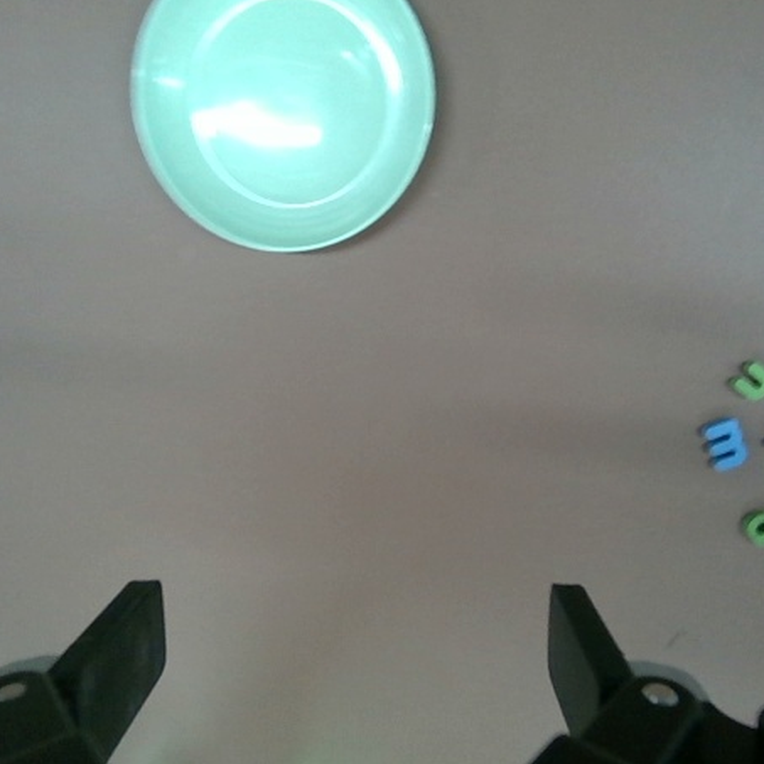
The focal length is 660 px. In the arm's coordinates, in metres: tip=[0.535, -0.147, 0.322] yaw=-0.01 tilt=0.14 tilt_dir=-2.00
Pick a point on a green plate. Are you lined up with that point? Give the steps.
Green plate: pixel (282, 105)
Where the gripper would land: (408, 359)
Gap right in the image ≈ -0.083 m
Gap up in the image ≈ 0.182 m
Image right, in the arm's axes = (cos(yaw), sin(yaw)) = (cos(-0.01), sin(-0.01)) = (1.000, -0.010)
Image up, in the arm's axes = (-sin(yaw), cos(yaw)) = (0.010, 1.000)
Move = gap right × image right + gap up × image up = -0.083 × (1.000, -0.010) + 0.182 × (0.010, 1.000) = (-0.081, 0.183) m
Goal = tip + move = (0.535, -0.147) + (-0.081, 0.183) = (0.454, 0.036) m
Length of the move = √((-0.081)² + 0.183²) = 0.200 m
Lined up (within 0.02 m)? 0.200 ≥ 0.02, so no
